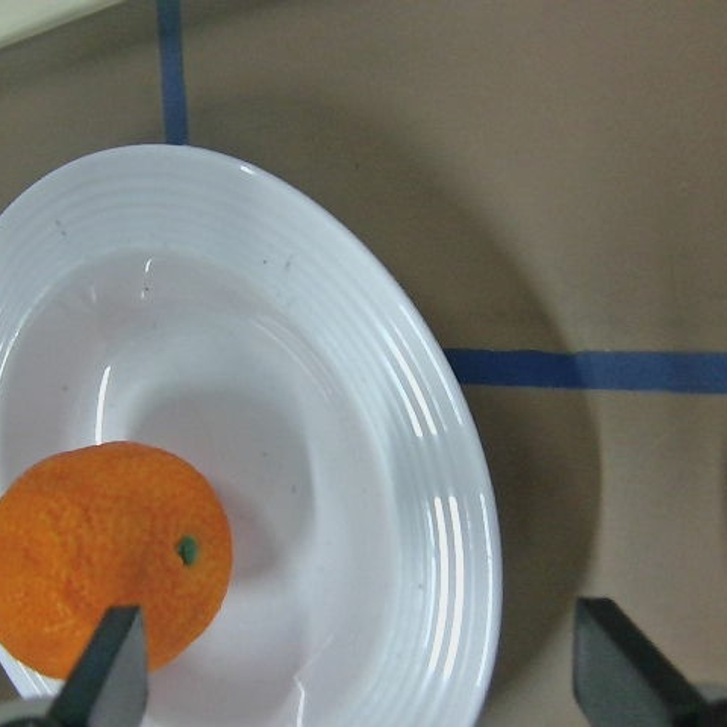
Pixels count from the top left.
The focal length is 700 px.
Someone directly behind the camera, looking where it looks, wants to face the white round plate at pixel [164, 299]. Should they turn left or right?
left
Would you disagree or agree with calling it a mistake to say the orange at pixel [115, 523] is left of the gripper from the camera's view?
disagree
